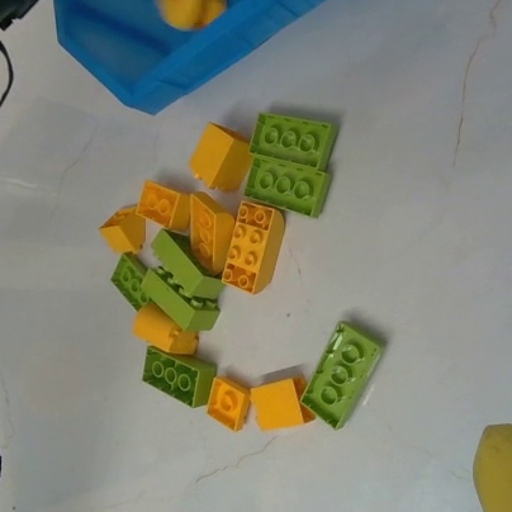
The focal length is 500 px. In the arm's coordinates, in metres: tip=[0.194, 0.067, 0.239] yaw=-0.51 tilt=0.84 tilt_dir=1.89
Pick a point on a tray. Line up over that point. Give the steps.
Tray: at (118, 41)
Going straight down, the gripper lands at: (502, 349)
Offset right in the picture ≈ -0.262 m
Offset up in the picture ≈ 0.239 m
Picture right, in the arm's axes = (cos(yaw), sin(yaw)) = (cos(-0.51), sin(-0.51)) = (0.873, -0.488)
Picture up, in the arm's axes = (-sin(yaw), cos(yaw)) = (0.488, 0.873)
Move = offset right × picture right + offset up × picture up = -0.262 × (0.873, -0.488) + 0.239 × (0.488, 0.873) = (-0.112, 0.337) m
Goal = tip + move = (0.194, 0.067) + (-0.112, 0.337) = (0.082, 0.404) m
Distance to move = √((-0.112)² + 0.337²) = 0.355 m
Lined up before the move (within 0.02 m)? 0.355 ≥ 0.02, so no
